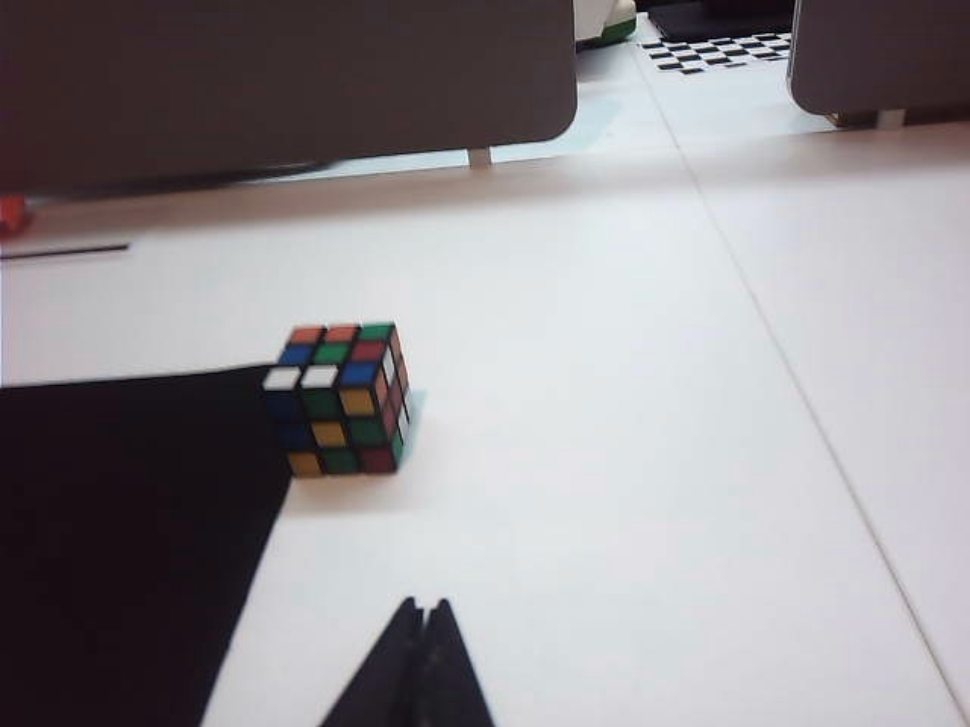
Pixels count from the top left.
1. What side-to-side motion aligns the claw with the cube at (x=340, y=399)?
Roughly 6.9 cm left for the cube at (x=340, y=399).
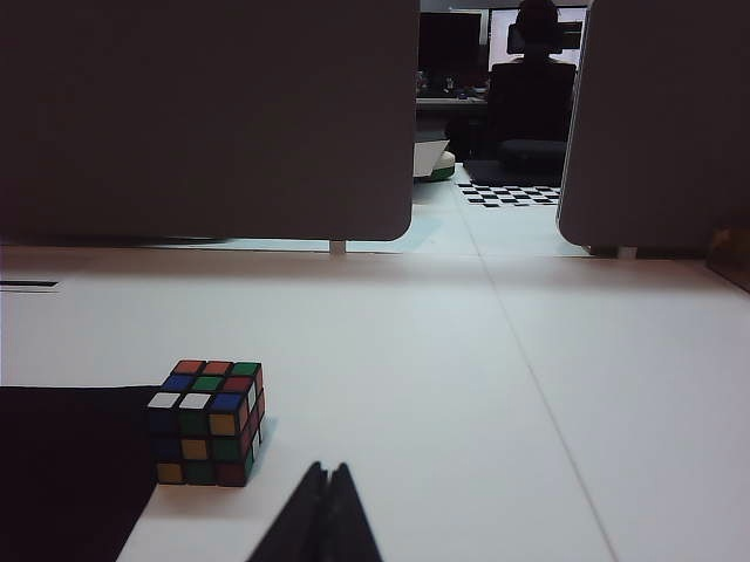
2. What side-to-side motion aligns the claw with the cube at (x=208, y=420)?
Roughly 9.9 cm left for the cube at (x=208, y=420).
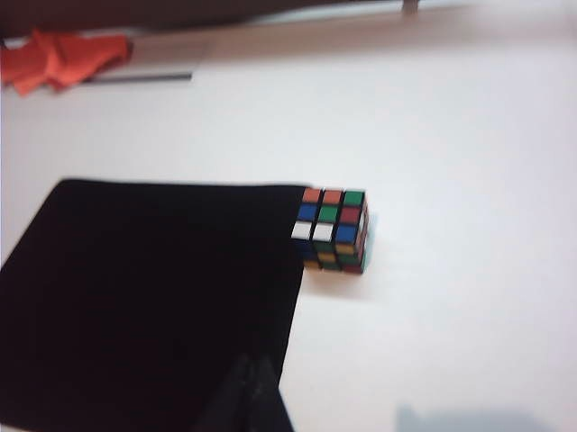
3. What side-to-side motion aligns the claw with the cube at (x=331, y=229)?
Roughly 3.6 cm right for the cube at (x=331, y=229).
